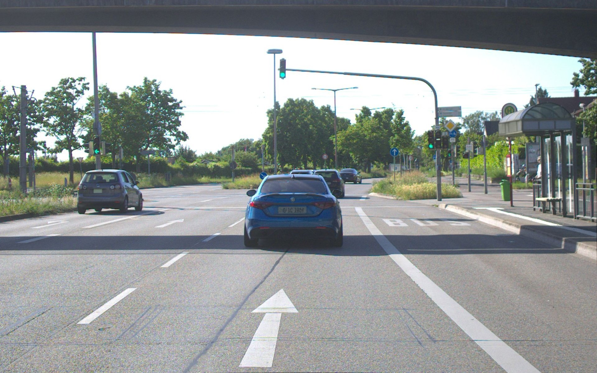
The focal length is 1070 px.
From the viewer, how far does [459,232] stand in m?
24.1

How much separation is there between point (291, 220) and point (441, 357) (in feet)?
33.7

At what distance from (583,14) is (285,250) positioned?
13795 mm

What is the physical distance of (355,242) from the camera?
2128 cm

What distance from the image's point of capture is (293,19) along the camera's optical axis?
29262 millimetres

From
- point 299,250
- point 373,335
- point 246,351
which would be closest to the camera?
point 246,351

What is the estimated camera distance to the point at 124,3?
92.1 ft

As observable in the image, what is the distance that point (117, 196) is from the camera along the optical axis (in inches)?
1476

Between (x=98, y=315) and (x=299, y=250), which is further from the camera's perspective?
(x=299, y=250)

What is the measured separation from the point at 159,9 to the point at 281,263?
1412 cm

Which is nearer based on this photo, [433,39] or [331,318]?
[331,318]

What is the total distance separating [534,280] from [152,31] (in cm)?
1872

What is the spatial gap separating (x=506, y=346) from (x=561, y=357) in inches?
24.0

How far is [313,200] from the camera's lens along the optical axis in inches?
752

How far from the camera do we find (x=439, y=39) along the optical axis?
30.1 m

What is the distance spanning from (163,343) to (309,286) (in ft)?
15.0

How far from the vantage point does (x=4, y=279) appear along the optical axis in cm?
1510

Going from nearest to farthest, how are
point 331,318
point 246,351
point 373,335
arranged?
point 246,351, point 373,335, point 331,318

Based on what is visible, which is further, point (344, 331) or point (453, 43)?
point (453, 43)

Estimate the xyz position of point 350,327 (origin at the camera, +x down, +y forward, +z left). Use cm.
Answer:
(140, 1040, -53)

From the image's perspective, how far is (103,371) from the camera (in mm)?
8219

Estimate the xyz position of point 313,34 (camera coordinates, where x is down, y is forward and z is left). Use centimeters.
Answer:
(-418, 3037, -49)

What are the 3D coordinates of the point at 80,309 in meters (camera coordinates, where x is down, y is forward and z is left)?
(1.39, 11.80, 2.39)
